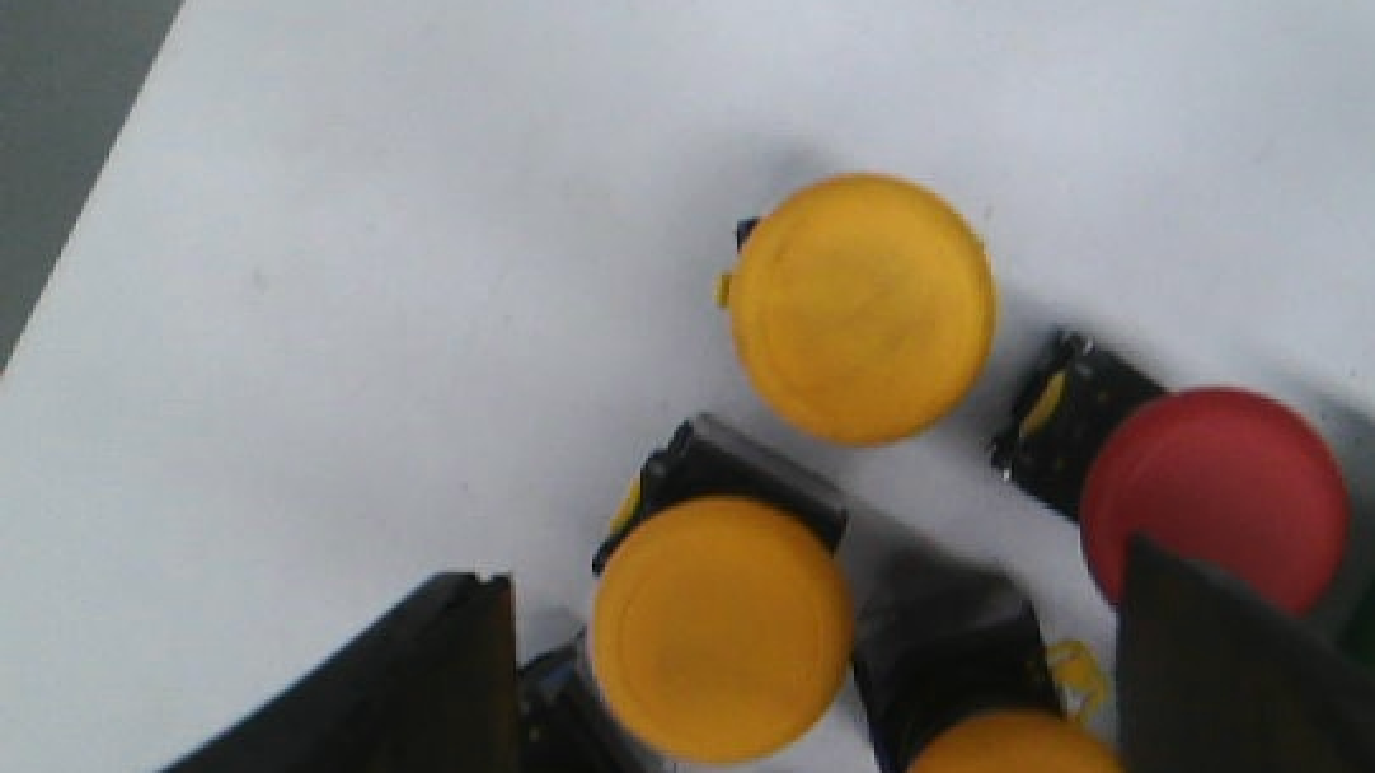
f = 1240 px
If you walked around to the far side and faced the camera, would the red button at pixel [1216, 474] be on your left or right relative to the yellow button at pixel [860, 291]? left
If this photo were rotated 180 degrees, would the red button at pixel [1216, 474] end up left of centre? yes
